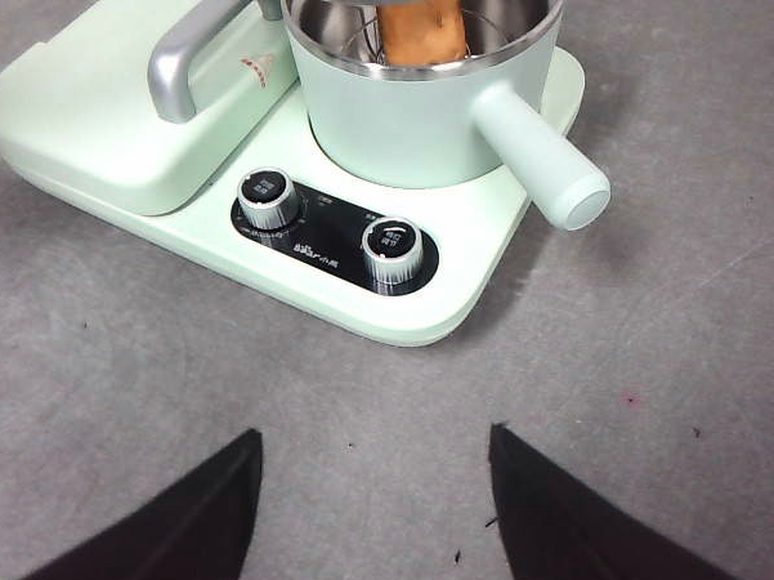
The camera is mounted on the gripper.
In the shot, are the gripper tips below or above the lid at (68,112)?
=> below
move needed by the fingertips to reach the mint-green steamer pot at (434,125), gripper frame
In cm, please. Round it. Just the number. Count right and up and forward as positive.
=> (+3, +5, +22)
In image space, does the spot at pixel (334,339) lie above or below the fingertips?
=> above
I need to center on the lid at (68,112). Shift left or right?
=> left
